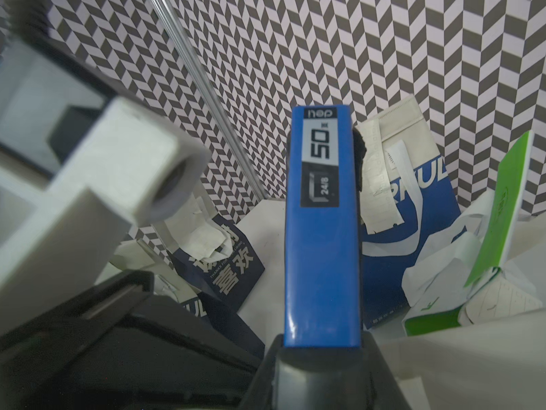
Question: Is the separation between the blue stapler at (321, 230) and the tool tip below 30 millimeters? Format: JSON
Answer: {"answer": false}

